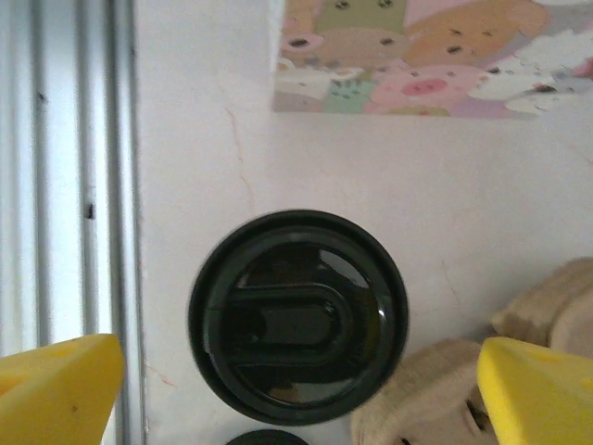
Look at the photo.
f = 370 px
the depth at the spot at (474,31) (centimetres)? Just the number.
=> 17.1
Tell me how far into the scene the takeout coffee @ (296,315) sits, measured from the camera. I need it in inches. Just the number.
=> 5.5
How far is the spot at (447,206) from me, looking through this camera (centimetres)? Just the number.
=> 27.4
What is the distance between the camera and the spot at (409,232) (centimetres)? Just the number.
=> 27.0
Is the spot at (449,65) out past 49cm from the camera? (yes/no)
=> no
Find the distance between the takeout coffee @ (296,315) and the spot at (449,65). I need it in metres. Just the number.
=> 0.165
